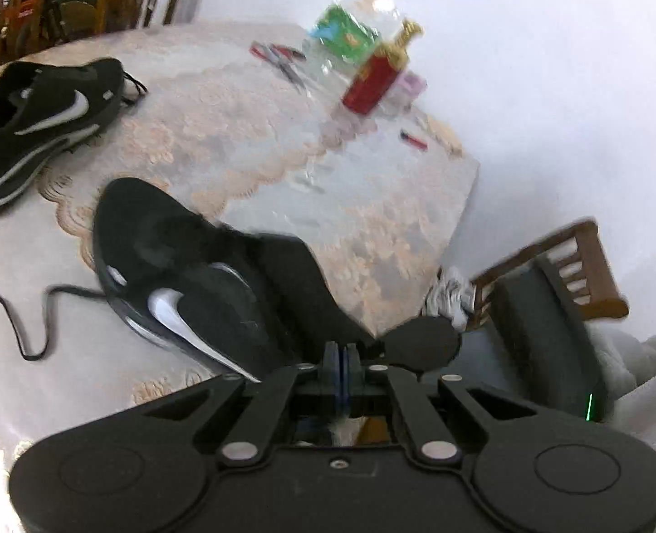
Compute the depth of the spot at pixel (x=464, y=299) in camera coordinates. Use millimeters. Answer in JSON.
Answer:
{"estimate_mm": 970}
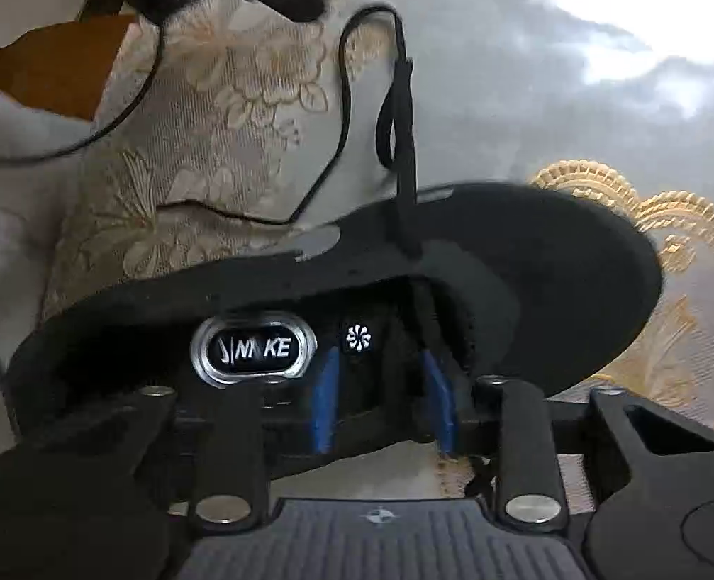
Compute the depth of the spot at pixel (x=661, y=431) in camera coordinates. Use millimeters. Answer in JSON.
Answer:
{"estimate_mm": 73}
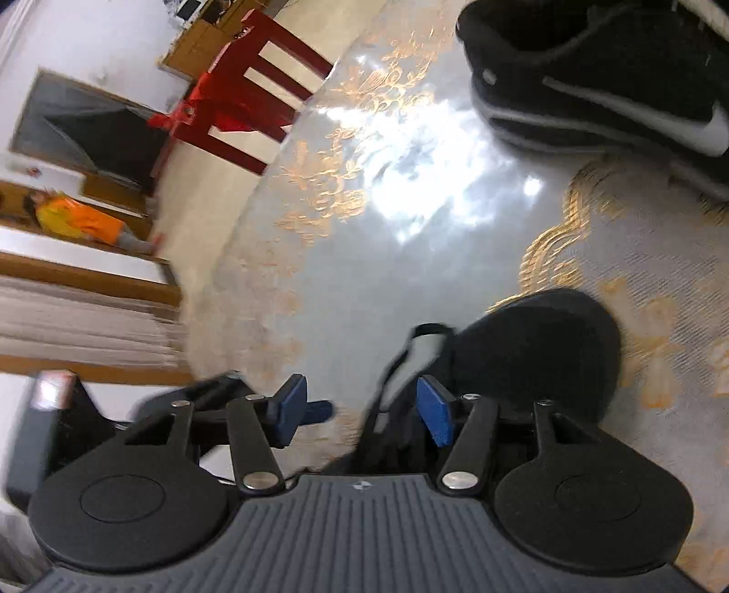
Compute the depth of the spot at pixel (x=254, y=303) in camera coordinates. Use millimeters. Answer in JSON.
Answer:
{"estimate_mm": 381}
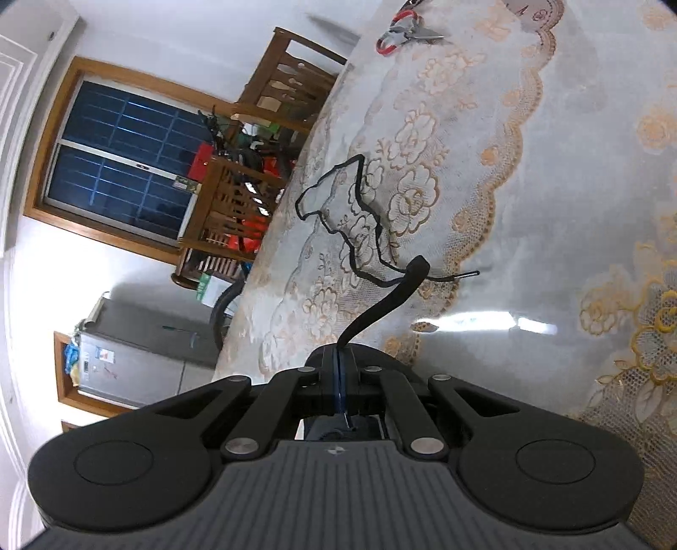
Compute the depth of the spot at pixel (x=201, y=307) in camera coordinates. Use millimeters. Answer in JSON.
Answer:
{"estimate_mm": 2351}
